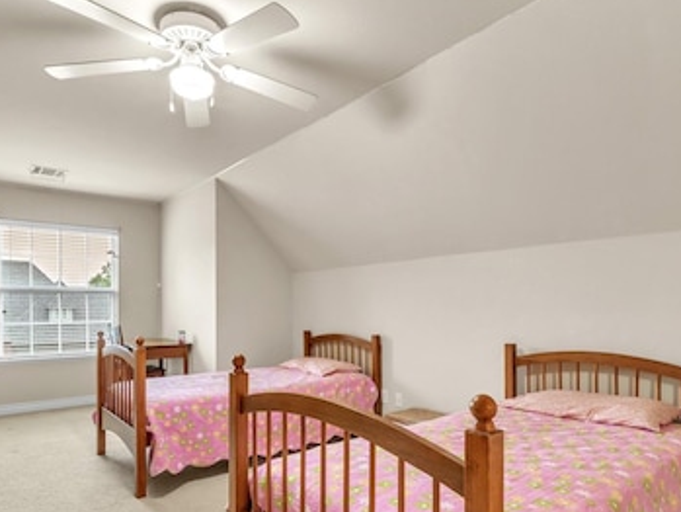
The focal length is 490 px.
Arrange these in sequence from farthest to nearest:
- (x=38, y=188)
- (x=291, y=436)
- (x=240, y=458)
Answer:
1. (x=38, y=188)
2. (x=291, y=436)
3. (x=240, y=458)

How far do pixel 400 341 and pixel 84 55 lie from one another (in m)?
3.02

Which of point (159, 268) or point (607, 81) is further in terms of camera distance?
point (159, 268)

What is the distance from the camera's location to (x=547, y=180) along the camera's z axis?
9.85 feet

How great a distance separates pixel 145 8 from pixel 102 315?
441cm

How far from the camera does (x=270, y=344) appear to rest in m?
5.15

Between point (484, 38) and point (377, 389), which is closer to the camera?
point (484, 38)

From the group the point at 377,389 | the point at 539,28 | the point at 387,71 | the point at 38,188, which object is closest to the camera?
the point at 539,28

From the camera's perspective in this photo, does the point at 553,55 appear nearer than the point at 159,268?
Yes

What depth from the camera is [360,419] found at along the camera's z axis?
148 centimetres

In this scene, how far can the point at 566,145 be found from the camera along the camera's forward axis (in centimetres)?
278

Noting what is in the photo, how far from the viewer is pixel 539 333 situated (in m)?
3.32

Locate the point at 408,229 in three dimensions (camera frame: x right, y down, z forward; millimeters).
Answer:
(529, -184, 3933)

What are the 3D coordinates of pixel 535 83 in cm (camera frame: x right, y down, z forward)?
(95, -83, 256)

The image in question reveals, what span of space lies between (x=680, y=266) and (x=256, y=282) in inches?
142

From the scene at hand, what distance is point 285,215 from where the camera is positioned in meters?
4.72

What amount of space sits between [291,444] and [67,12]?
2890mm

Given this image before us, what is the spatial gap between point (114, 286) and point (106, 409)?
7.90ft

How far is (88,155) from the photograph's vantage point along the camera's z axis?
4173mm

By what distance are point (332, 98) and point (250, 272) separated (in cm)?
239

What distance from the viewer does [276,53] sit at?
259 cm

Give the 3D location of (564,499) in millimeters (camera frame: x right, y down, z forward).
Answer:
(741, 811, 1567)

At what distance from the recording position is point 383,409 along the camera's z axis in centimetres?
426
